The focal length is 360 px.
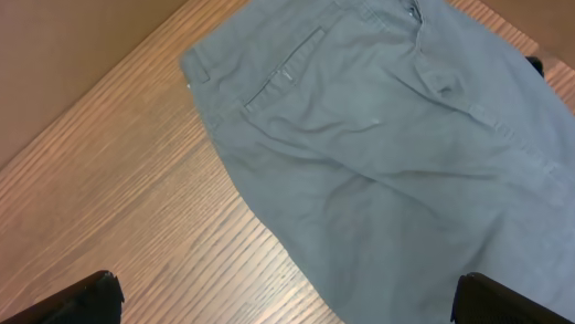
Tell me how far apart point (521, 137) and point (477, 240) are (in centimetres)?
11.7

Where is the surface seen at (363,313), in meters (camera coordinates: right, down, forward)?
(0.081, 0.160, 0.379)

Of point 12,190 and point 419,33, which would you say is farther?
point 12,190

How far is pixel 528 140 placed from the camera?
37.1cm

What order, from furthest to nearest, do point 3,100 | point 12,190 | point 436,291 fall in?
point 12,190, point 3,100, point 436,291

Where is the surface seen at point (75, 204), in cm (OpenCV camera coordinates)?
(-27.3, 5.4, 45.8)

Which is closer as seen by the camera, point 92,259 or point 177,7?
point 92,259

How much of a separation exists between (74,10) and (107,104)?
12.5 centimetres

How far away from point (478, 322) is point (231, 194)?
366 millimetres

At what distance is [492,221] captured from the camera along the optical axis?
36.7 centimetres

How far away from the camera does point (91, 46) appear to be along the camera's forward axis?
1.455 ft

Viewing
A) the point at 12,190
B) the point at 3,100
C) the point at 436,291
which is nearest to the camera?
the point at 436,291

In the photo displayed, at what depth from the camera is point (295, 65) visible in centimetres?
42.4

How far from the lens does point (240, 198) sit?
0.430 metres

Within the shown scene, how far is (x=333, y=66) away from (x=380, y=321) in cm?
28.4

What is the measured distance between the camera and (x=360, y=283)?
1.256ft

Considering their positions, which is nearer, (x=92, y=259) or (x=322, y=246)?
(x=322, y=246)

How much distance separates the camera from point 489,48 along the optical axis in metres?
0.387

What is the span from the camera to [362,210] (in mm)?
392

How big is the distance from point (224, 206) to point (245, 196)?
0.035 m

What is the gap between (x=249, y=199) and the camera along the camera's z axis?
41.1cm

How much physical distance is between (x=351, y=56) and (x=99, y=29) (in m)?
0.308

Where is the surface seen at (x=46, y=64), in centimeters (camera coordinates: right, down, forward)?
(-28.4, -11.5, 41.9)
